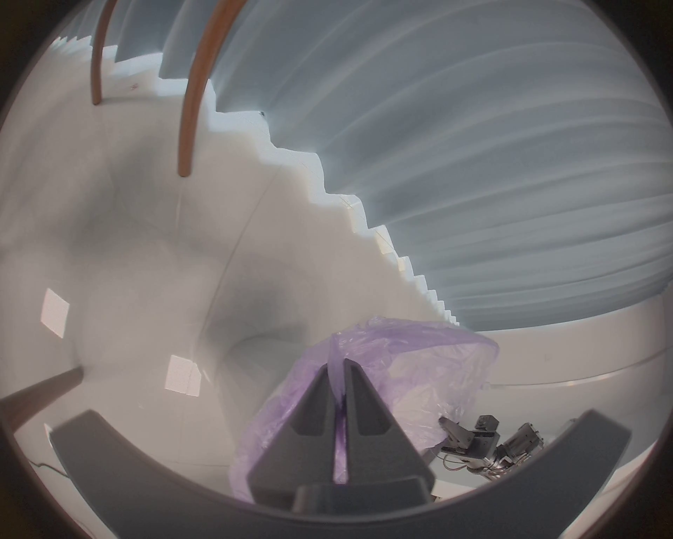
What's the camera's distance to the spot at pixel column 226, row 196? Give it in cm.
33.5

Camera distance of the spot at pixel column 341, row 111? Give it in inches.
13.0

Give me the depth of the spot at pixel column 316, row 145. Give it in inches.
17.8

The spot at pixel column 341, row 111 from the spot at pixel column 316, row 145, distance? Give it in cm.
13.9

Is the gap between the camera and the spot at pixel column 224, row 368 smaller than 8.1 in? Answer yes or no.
no

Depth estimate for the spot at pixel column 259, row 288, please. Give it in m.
0.366

